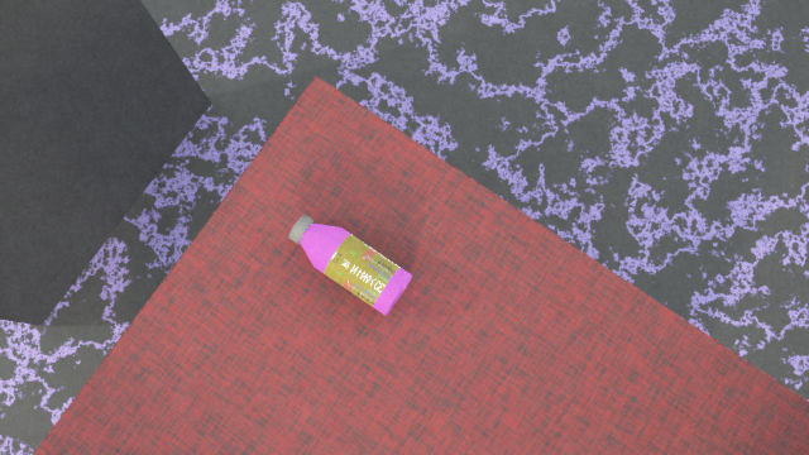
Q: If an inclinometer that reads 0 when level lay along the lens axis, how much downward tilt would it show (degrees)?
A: 79
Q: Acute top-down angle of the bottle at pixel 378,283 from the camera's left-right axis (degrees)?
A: 34
